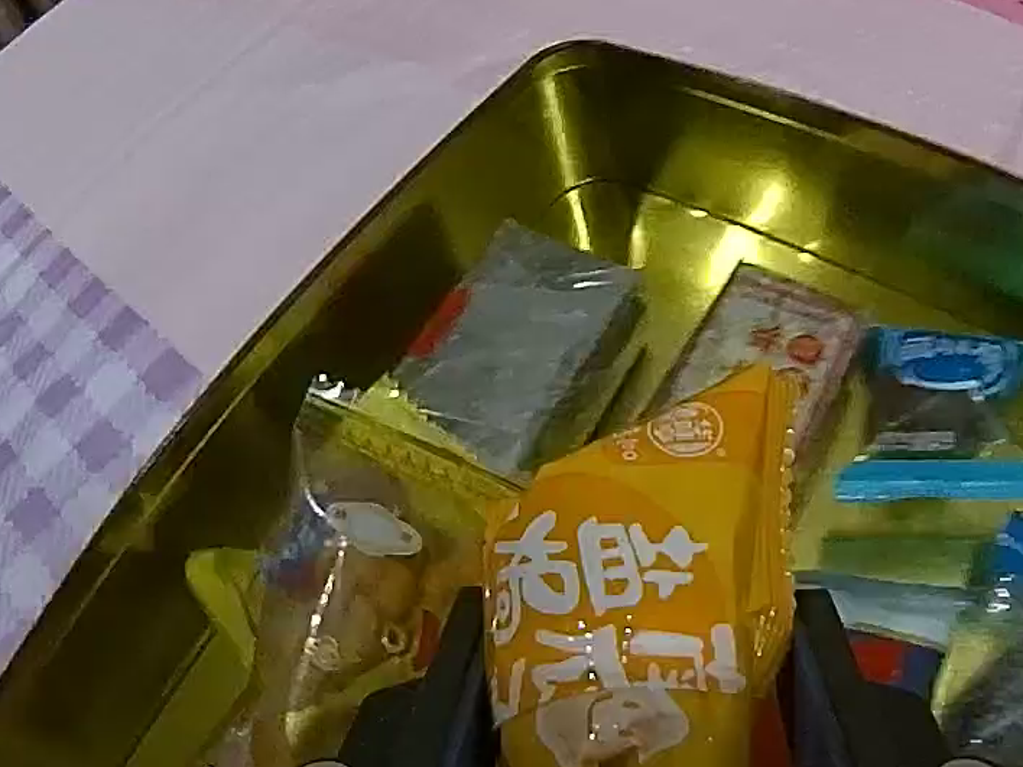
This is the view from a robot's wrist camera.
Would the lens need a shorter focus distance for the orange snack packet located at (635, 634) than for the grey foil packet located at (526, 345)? Yes.
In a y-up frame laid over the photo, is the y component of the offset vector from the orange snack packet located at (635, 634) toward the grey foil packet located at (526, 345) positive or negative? Positive.
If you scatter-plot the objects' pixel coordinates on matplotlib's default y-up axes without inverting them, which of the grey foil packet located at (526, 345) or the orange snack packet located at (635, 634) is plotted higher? The orange snack packet.
